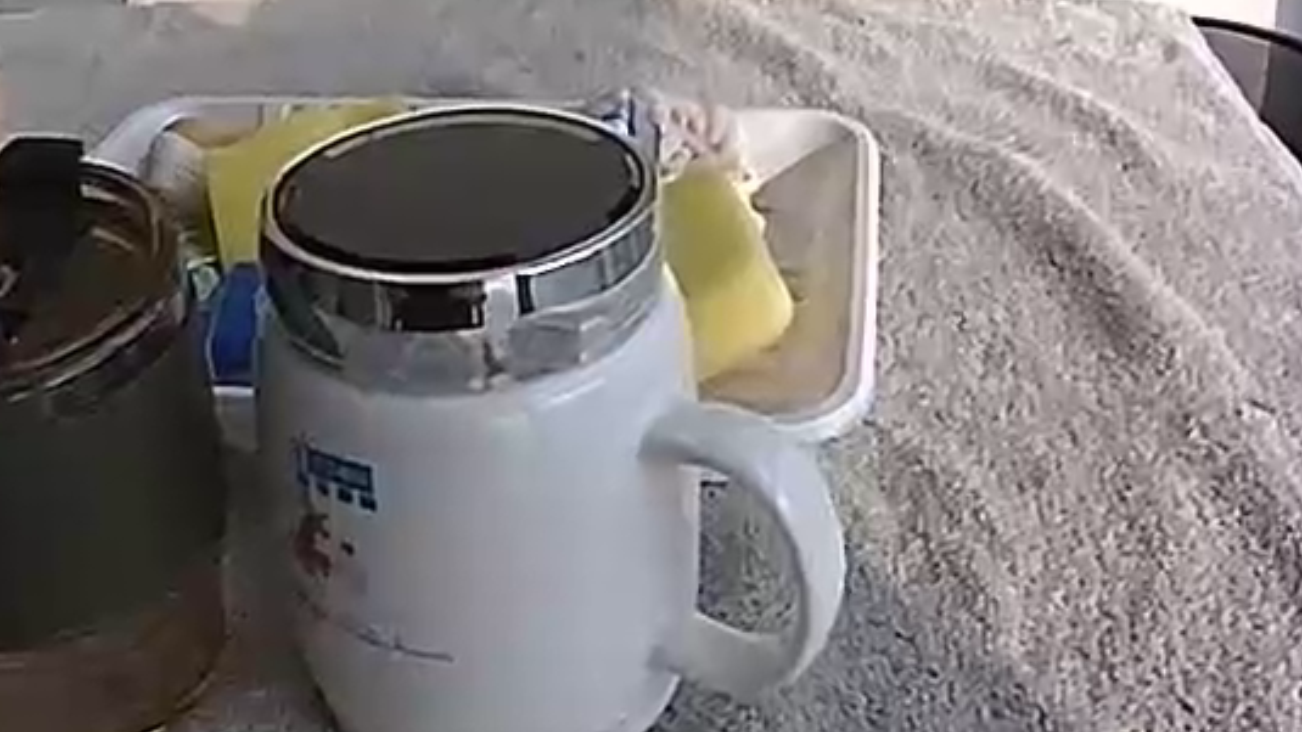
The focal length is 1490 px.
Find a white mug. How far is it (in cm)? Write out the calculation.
Location: (490, 446)
Opposite edges: (279, 531), (687, 358)
Size in the image = sqrt((687 - 279)^2 + (531 - 358)^2) = 443 px
Physical size ≈ 8.5 cm
Depth = focal length * physical size / size in the image = 1490 * 8.5 / 443 = 28.6 cm
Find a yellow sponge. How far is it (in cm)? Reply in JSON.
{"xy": [733, 293], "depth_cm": 41.3}
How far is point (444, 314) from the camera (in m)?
0.252
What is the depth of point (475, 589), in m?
0.275
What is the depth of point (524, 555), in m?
0.273
